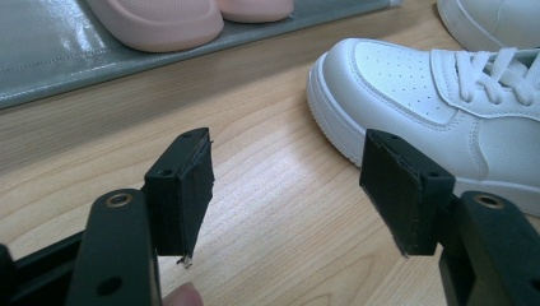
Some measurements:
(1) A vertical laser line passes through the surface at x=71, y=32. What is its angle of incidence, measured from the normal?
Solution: 1°.
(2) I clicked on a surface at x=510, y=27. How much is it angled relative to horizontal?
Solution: 87°.
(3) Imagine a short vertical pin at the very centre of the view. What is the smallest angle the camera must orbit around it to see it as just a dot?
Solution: 35°.
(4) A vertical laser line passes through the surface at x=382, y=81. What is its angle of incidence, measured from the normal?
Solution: 15°.
